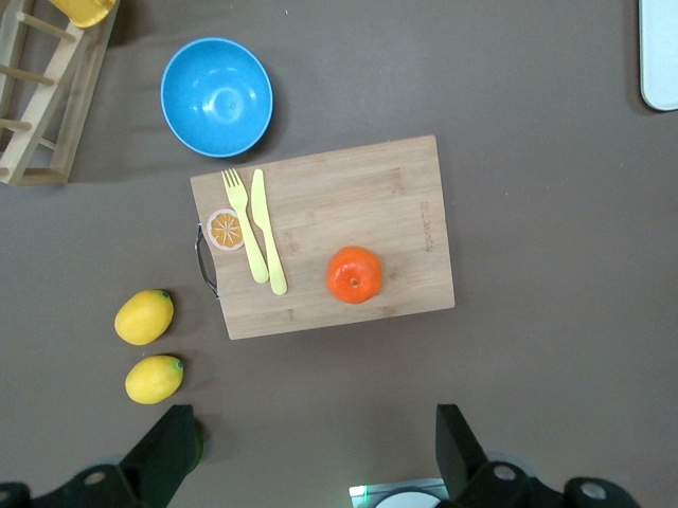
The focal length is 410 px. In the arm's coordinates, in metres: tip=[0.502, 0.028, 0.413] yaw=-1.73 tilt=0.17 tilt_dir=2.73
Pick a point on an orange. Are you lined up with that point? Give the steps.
Orange: pixel (354, 272)
Spot straight below the gripper: (347, 229)
Gap right in the picture ≈ 0.009 m
Gap up in the picture ≈ -0.043 m
Picture right, in the arm's axes = (cos(yaw), sin(yaw)) = (cos(-1.73), sin(-1.73)) = (-0.159, -0.987)
Picture up, in the arm's axes = (-sin(yaw), cos(yaw)) = (0.987, -0.159)
Move = gap right * picture right + gap up * picture up = 0.009 * (-0.159, -0.987) + (-0.043) * (0.987, -0.159) = (-0.044, -0.002) m
Goal = tip + move = (0.502, 0.028) + (-0.044, -0.002) = (0.458, 0.026) m
Distance to move = sqrt((-0.044)^2 + (-0.002)^2) = 0.044 m
Lined up (within 0.02 m)? 0.044 >= 0.02, so no
